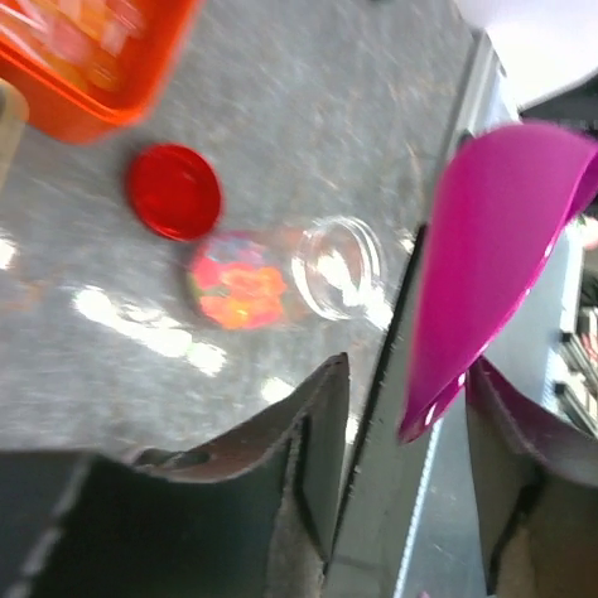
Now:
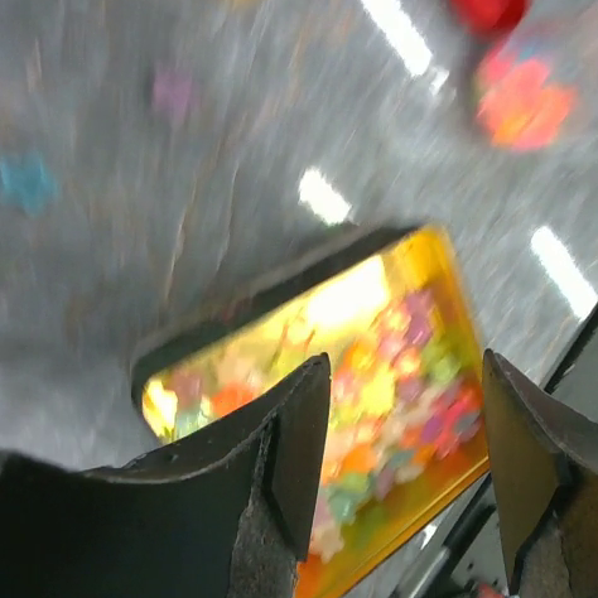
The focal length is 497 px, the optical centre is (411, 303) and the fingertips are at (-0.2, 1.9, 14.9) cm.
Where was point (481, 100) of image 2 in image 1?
[201, 296]
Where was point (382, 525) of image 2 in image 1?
out of view
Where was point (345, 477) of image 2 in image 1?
out of view
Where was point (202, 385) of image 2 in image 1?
out of view
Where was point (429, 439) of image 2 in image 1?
out of view
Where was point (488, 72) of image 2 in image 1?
[200, 272]
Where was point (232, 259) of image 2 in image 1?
out of view
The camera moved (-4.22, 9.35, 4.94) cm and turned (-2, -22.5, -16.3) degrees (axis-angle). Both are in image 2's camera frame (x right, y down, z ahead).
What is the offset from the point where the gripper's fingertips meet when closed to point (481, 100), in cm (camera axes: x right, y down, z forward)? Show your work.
Match in image 1: (201, 296)
Lens distortion: small
With the camera's turn undone = (201, 296) rotated by (2, 22.5, 16.3) degrees = (417, 252)
Parallax in y = 252 − 100 = 152 px
Pixels from centre = 252 − 303 = -51 px
Depth = (focal length × move down − pixels from centre × move ahead) / parallax = (497 × 9.35 − (-51) × 4.94) / 152 = (4646.95 − (-251.94)) / 152 = 4898.89 / 152 = 32.2 cm
Right of the camera ≈ 4.6 cm
Down from the camera ≈ -13.3 cm
Offset = (right, down, depth) − fingertips = (4.6, -13.3, 32.2) − (-0.2, 1.9, 14.9) = (4.8, -15.2, 17.3) cm
Between the fingers? no
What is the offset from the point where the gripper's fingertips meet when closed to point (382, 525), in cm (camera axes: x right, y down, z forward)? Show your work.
Match in image 1: out of view, so can't triangulate
Depth by eye ≈ 31.2 cm
Right of the camera ≈ -1.8 cm
Down from the camera ≈ 14.1 cm
Offset = (right, down, depth) − fingertips = (-1.8, 14.1, 31.2) − (-0.2, 1.9, 14.9) = (-1.6, 12.2, 16.3) cm
Between the fingers? no
